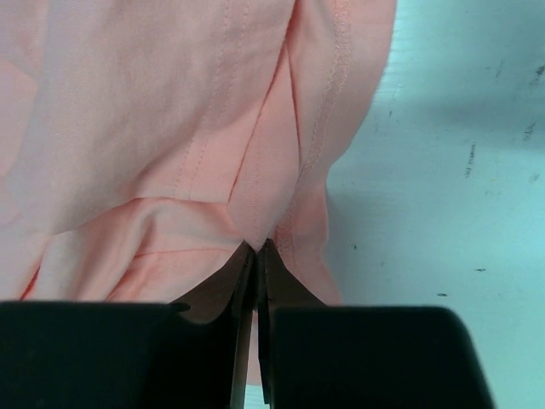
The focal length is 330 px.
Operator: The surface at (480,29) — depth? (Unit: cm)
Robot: 13.0 centimeters.
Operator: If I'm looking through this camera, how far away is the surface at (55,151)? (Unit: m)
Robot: 0.131 meters.
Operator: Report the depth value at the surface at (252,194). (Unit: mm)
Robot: 160 millimeters.
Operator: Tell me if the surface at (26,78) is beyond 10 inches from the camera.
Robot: No.
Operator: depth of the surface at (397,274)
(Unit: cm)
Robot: 16.9 centimeters.
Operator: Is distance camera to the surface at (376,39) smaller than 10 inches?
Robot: Yes.
